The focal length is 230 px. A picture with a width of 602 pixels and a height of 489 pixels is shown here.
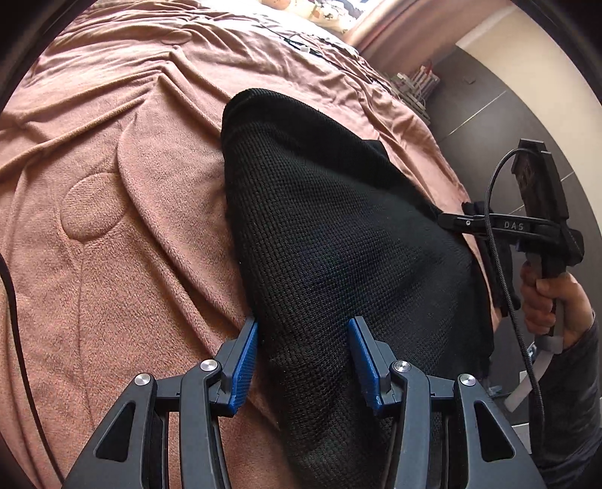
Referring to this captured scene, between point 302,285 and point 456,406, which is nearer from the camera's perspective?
point 456,406

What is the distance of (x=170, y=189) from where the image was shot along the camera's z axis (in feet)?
0.427

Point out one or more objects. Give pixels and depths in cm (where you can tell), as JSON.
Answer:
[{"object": "dark wall", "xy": [489, 112]}, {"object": "brown blanket", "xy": [112, 187], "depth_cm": 10.8}]

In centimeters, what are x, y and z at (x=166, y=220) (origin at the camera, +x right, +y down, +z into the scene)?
(-8.1, -2.4, 12.0)

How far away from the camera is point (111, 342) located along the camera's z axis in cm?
8.1

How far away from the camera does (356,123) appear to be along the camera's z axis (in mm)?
343

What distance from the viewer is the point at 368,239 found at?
154 millimetres

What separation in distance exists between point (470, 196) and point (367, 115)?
1237 millimetres

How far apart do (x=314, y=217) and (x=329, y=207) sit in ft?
0.057

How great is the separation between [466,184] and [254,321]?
1.620m

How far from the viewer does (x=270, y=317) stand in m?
0.107

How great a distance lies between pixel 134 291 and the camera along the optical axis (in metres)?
0.099

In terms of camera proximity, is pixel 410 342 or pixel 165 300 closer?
pixel 165 300

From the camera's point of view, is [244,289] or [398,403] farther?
[244,289]

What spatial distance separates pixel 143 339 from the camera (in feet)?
0.302

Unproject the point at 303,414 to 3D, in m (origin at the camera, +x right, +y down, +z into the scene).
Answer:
(0.000, 0.073, 0.092)

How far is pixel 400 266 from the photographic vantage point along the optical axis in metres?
0.165

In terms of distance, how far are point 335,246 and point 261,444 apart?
0.403 feet
